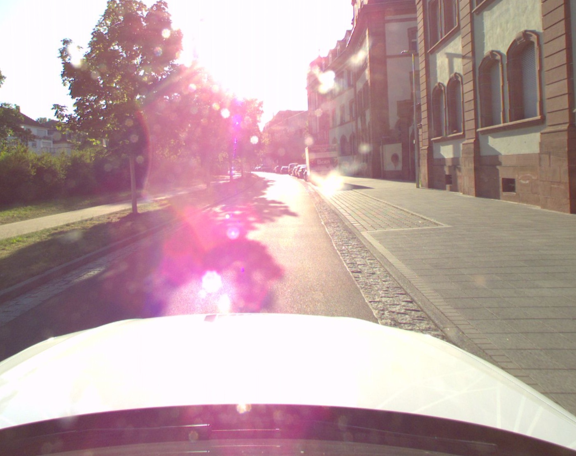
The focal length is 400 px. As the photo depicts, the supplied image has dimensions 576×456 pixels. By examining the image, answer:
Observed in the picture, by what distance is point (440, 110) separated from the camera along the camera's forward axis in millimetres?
20026

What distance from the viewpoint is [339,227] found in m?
10.2

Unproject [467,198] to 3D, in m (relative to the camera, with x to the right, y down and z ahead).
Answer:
(6.20, -1.12, 15.21)

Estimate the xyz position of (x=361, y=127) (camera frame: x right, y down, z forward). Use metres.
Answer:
(7.80, -10.94, 44.22)

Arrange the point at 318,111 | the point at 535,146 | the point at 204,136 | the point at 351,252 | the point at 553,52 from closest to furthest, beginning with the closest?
the point at 351,252
the point at 553,52
the point at 535,146
the point at 204,136
the point at 318,111

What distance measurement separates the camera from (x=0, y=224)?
34.6 feet

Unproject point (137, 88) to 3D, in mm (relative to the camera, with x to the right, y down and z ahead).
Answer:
(-4289, -3870, 10435)

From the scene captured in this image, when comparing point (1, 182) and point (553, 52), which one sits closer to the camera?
point (553, 52)

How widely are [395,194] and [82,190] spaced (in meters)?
15.3

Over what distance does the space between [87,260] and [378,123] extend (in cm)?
3317

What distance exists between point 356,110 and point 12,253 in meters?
43.6

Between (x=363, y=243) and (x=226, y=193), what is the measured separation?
16434 millimetres

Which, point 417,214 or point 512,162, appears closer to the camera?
point 417,214

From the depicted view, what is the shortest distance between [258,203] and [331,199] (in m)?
3.26

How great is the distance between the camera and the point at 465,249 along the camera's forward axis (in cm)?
704

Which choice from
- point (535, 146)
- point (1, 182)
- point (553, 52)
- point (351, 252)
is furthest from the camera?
point (1, 182)

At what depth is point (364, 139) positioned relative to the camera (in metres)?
42.3

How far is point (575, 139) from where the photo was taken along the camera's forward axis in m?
10.4

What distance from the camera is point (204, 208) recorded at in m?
15.6

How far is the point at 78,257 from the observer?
21.9 ft

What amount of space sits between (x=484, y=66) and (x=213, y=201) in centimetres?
1194

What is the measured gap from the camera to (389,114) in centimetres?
3615

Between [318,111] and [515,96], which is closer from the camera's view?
[515,96]
